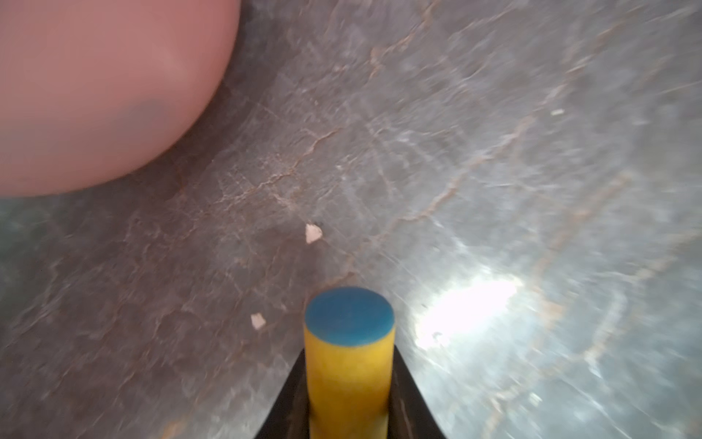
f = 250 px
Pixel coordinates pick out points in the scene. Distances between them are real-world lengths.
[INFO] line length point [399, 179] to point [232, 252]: 0.088m.
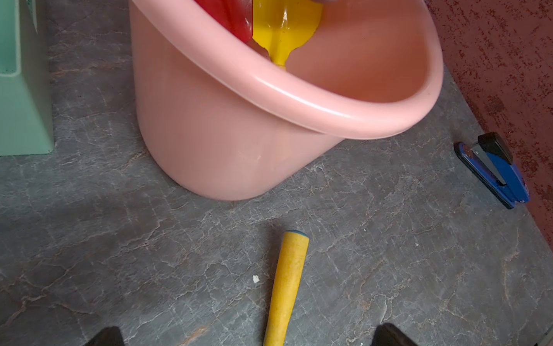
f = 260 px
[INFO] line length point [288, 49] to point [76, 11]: 0.240m.
